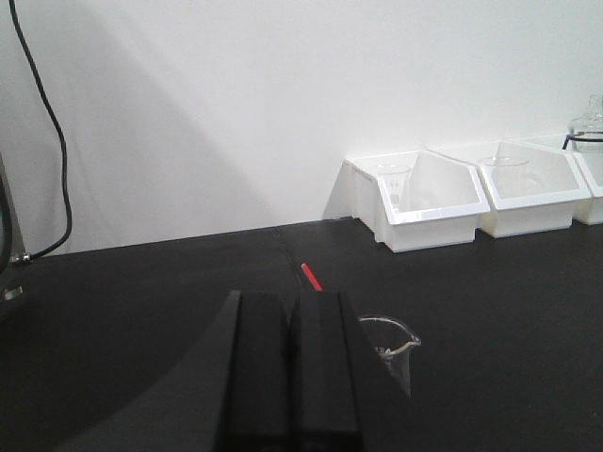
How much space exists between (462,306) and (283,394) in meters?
0.500

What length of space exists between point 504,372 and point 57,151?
0.725 m

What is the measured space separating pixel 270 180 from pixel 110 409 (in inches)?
20.11

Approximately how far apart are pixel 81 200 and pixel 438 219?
0.591 metres

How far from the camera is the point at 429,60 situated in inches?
33.28

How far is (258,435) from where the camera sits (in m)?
0.073

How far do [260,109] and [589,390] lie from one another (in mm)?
618

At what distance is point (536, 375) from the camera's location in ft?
1.344

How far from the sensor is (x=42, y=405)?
42.4cm

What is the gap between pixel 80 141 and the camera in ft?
2.571

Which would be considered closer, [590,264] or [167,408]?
[167,408]

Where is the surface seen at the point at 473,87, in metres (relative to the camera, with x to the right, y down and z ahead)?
(0.341, -0.220, 0.872)

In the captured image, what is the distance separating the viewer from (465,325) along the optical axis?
495mm

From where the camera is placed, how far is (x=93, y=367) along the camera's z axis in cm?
47.6

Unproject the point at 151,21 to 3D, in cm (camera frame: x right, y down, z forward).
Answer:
(-22.6, -29.8, 75.7)

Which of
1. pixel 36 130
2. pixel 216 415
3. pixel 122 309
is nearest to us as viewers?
pixel 216 415

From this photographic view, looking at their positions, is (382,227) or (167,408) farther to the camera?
(382,227)

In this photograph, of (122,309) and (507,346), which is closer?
(507,346)

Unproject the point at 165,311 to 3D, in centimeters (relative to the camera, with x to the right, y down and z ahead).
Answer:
(-15.6, 13.3, 58.0)

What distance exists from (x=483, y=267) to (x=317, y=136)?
0.371m

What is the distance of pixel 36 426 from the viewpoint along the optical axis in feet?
1.304

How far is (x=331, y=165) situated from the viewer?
34.09 inches

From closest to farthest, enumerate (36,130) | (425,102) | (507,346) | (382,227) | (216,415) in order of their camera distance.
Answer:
(216,415) → (507,346) → (382,227) → (36,130) → (425,102)
